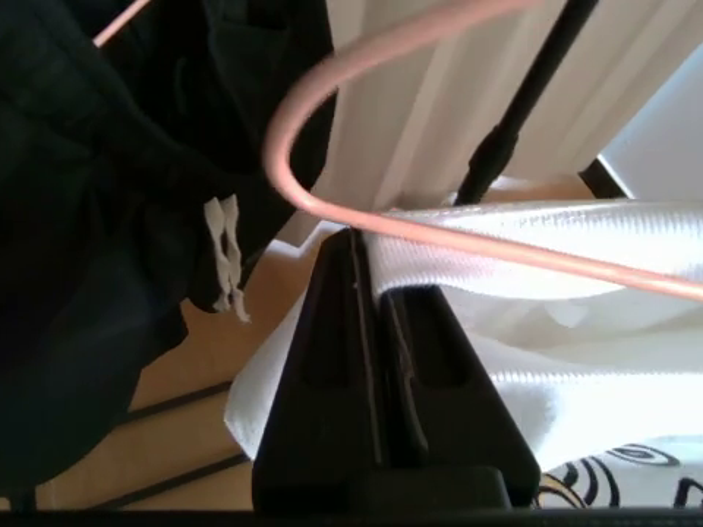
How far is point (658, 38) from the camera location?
43.36 inches

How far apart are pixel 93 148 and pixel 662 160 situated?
1.560 meters

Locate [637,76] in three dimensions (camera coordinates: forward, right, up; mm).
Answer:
(1219, 719, 471)

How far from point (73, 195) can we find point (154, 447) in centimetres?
96.8

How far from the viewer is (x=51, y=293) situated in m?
0.214

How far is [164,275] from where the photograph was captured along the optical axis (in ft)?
0.944

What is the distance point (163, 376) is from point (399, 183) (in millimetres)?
736

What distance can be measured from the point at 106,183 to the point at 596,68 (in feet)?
3.882

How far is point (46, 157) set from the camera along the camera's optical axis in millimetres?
195

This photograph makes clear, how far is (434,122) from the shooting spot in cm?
103.1

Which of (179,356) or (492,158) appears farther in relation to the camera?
(179,356)

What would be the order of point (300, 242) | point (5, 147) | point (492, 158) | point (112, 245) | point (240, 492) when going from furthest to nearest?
point (300, 242), point (240, 492), point (492, 158), point (112, 245), point (5, 147)

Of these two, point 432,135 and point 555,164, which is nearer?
point 432,135

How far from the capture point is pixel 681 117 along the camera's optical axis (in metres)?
1.309

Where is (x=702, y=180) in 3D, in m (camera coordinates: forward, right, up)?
(1.297, 0.932, 0.221)

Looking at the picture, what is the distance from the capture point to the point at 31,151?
0.188 metres

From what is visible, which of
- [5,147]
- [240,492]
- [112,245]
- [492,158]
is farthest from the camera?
[240,492]

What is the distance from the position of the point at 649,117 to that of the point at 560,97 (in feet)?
1.400

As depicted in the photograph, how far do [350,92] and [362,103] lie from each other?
0.034m

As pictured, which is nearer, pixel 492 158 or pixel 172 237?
pixel 172 237

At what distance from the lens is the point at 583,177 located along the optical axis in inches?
64.57

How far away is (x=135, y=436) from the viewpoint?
1.028 m

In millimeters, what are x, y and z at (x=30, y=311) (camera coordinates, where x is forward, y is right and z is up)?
(206, -144, -21)
